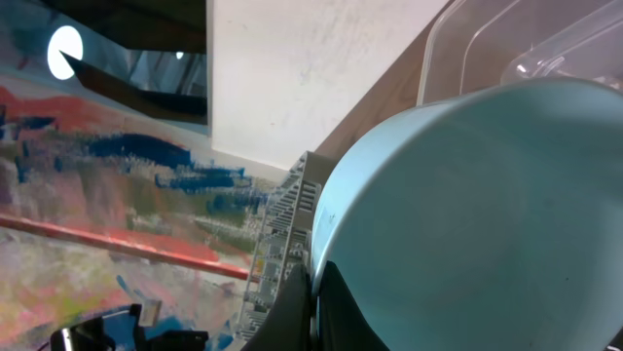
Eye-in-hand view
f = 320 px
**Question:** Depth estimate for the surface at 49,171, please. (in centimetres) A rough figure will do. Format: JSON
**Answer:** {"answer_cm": 107}

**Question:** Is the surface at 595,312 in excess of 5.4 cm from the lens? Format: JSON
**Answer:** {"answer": true}

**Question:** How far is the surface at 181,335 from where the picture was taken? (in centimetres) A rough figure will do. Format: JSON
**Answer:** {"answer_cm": 58}

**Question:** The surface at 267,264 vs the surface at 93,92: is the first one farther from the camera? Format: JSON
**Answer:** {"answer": false}

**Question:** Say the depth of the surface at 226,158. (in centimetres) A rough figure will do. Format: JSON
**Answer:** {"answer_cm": 125}

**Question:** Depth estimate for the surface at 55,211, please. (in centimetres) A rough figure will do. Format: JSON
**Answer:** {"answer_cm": 105}

